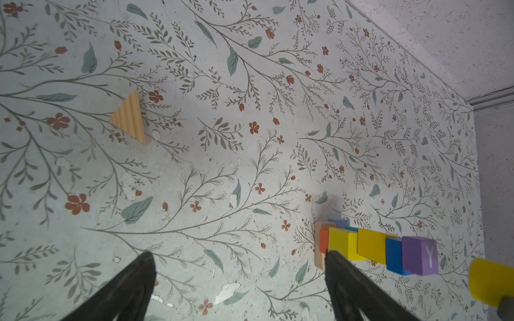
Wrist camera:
Seen from the wrist camera, the tan ribbed wedge @ (129, 118) is offset from the fingertips by 11.2 cm left.
Measured in the wrist cam image, the tan ribbed wedge @ (129, 118)'s vertical distance from the end effector's aim line is 4.0 cm up.
Only counting the approach direction, the tan ribbed wedge @ (129, 118) is forward of the fingertip plane by 12.2 cm.
